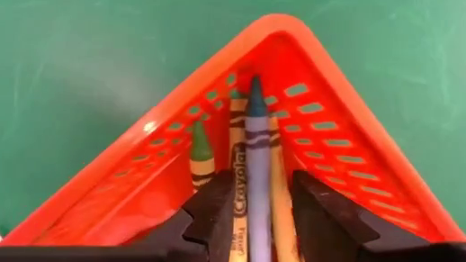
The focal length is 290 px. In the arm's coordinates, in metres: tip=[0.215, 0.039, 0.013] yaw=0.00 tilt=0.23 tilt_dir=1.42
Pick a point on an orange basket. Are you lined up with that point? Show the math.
Orange basket: at (333, 148)
Going straight down, the gripper lands at: (269, 186)
Error right in the image ≈ 0.020 m
Error up in the image ≈ 0.017 m
Image right, in the arm's axes = (cos(yaw), sin(yaw)) = (cos(0.00), sin(0.00)) = (1.000, 0.000)
Image up, in the arm's axes = (-sin(yaw), cos(yaw)) = (0.000, 1.000)
Move = error right · image right + error up · image up = 0.020 · (1.000, 0.000) + 0.017 · (0.000, 1.000) = (0.020, 0.017) m
Goal = tip + move = (0.215, 0.039) + (0.020, 0.017) = (0.235, 0.056) m
Distance to move = √(0.020² + 0.017²) = 0.026 m
Lined up (within 0.02 m)? 0.026 ≥ 0.02, so no
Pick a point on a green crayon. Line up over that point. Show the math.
Green crayon: at (200, 157)
Going straight down, the gripper lands at: (269, 186)
Error right in the image ≈ -0.025 m
Error up in the image ≈ 0.013 m
Image right, in the arm's axes = (cos(yaw), sin(yaw)) = (cos(0.00), sin(0.00)) = (1.000, 0.000)
Image up, in the arm's axes = (-sin(yaw), cos(yaw)) = (0.000, 1.000)
Move = error right · image right + error up · image up = -0.025 · (1.000, 0.000) + 0.013 · (0.000, 1.000) = (-0.025, 0.013) m
Goal = tip + move = (0.215, 0.039) + (-0.025, 0.013) = (0.190, 0.052) m
Distance to move = √((-0.025)² + 0.013²) = 0.028 m
Lined up to begin with (within 0.02 m)? 0.028 ≥ 0.02, so no
